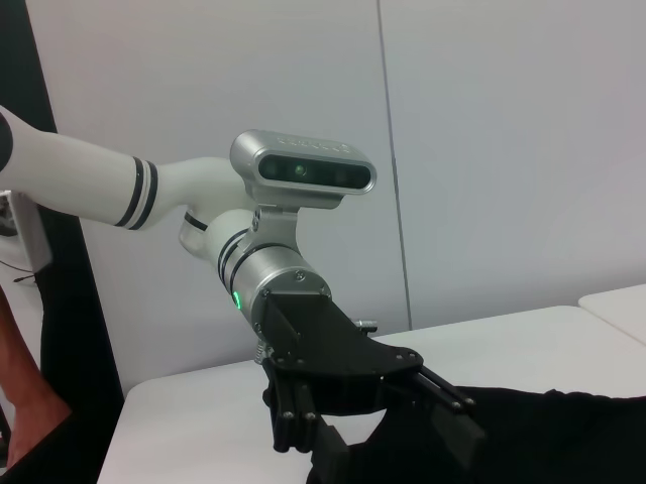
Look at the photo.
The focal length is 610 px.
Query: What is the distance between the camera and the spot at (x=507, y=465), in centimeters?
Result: Approx. 50.5 cm
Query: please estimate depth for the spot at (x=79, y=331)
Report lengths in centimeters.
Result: Approx. 82.1 cm
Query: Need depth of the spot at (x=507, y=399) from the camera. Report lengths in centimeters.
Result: Approx. 59.5 cm
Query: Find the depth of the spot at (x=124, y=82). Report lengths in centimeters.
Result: Approx. 72.8 cm
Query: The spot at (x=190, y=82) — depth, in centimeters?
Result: Approx. 73.7 cm
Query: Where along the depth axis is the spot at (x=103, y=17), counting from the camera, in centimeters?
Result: Approx. 70.4 cm
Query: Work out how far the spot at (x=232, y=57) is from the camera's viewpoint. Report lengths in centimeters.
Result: Approx. 73.5 cm
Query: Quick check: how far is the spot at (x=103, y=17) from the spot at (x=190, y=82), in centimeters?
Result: Approx. 11.6 cm
